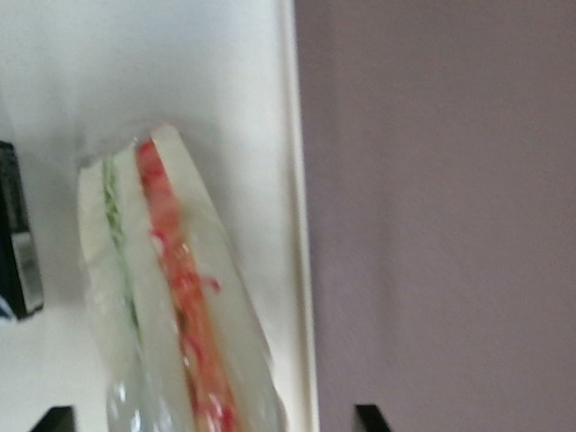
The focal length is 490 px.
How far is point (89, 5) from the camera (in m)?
0.205
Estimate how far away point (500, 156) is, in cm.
22.2
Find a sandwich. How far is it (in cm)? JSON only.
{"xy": [179, 359], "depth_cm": 14.0}
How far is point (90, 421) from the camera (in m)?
0.226
